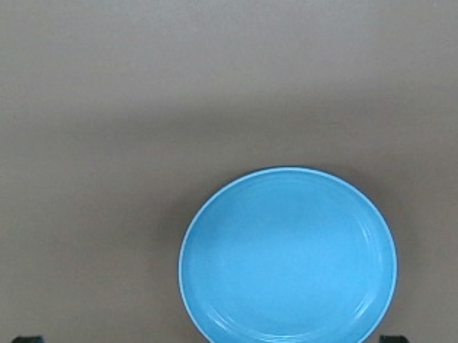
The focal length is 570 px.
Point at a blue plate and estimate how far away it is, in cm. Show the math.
Location: (288, 256)
Edges: (214, 195), (361, 342)
Span in the image = sqrt((361 - 214)^2 + (342 - 195)^2) = 208 px
Actual span ≈ 19.6 cm
Depth = focal length * actual span / span in the image = 570 * 19.6 / 208 = 53.7 cm
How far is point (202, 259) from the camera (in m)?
0.522
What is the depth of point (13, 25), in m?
0.486
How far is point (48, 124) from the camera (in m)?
0.505
